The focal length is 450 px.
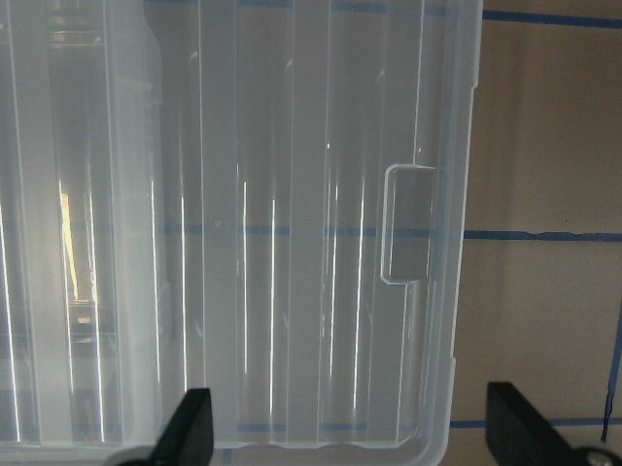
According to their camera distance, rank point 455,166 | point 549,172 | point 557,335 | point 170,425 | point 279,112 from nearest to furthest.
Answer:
point 170,425 < point 455,166 < point 279,112 < point 549,172 < point 557,335

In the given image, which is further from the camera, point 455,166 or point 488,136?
point 488,136

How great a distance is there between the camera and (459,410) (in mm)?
552

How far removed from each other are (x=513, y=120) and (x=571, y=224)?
0.464 feet

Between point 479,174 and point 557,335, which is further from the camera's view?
point 557,335

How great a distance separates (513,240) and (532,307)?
3.40 inches

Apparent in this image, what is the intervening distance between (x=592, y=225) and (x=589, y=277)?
62 millimetres

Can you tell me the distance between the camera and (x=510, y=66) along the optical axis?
19.33 inches

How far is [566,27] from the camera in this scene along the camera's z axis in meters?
0.489

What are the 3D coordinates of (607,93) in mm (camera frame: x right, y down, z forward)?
(330, -156, 503)

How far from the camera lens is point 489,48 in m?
0.488

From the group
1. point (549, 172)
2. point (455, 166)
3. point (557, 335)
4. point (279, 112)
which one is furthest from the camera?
point (557, 335)

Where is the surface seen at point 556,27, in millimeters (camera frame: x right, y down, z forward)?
(264, -223, 488)

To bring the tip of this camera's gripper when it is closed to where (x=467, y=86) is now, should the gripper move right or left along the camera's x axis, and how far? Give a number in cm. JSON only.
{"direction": "right", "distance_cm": 9.3}

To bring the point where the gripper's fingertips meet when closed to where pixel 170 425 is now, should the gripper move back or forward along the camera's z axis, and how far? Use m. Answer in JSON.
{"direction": "back", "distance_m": 0.041}

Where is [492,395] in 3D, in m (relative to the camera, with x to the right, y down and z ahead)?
(0.056, 0.051, 0.142)

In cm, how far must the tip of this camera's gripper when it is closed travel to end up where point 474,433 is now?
48.0

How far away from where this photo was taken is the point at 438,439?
0.385m

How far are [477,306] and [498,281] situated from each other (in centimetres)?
3.8

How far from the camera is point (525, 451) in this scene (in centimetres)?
11.9

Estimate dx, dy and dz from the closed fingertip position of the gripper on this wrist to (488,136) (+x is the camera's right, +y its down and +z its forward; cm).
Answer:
(18.3, -16.5, 34.2)

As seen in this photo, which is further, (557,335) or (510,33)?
(557,335)

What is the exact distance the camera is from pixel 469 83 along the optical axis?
30.5cm

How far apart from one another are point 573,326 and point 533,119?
0.254 metres

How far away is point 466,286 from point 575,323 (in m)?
0.147

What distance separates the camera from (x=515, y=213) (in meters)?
0.518

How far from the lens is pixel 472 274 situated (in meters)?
0.526
